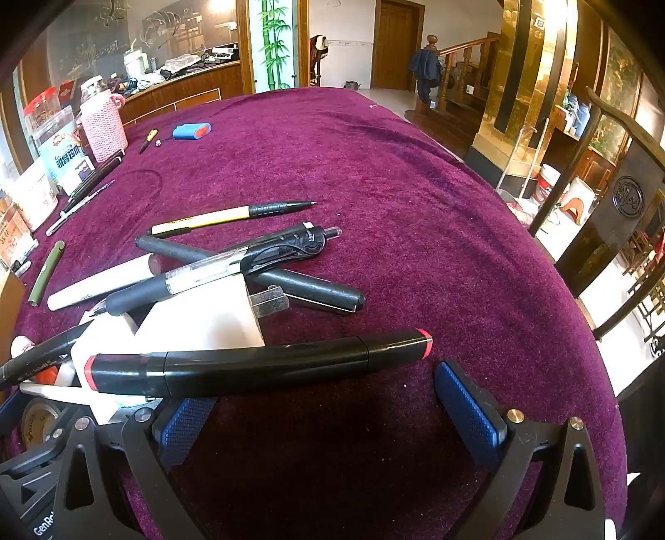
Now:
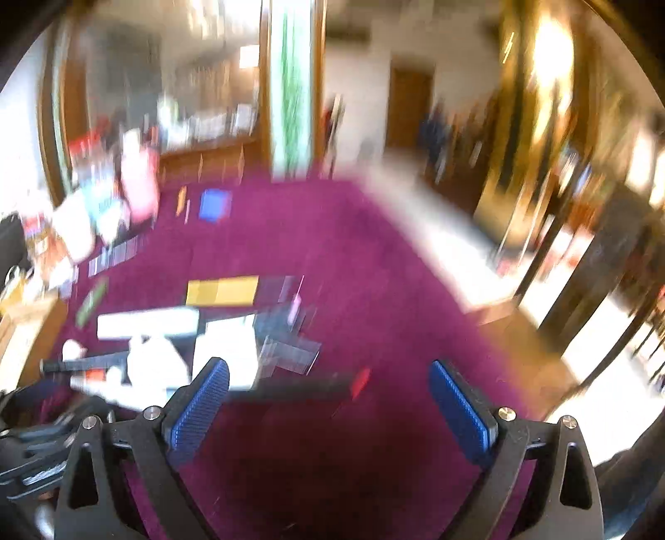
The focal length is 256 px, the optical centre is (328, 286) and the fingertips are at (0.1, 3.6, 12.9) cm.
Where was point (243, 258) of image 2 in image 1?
[225, 186]
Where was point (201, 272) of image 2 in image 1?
[171, 211]
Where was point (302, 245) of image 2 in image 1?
[301, 164]
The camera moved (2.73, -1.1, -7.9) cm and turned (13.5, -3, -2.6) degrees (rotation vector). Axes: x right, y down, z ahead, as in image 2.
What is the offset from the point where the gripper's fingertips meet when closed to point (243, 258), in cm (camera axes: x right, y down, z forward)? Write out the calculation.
In image 1: (225, 186)
Lens distortion: too large to triangulate
Estimated depth: about 33.2 cm
Right of the camera: about -11.4 cm
Down from the camera: about -3.8 cm
Offset = (right, down, depth) - fingertips = (-11.4, -3.8, 33.2) - (0.1, 3.6, 12.9) = (-11.5, -7.4, 20.3) cm
Between the fingers? no
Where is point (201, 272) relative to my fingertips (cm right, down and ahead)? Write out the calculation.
In image 1: (171, 211)
Lens distortion: too large to triangulate
Estimated depth: about 30.6 cm
Right of the camera: about -16.6 cm
Down from the camera: about -1.8 cm
Offset = (right, down, depth) - fingertips = (-16.6, -1.8, 30.6) - (0.1, 3.6, 12.9) = (-16.7, -5.4, 17.7) cm
Between the fingers? no
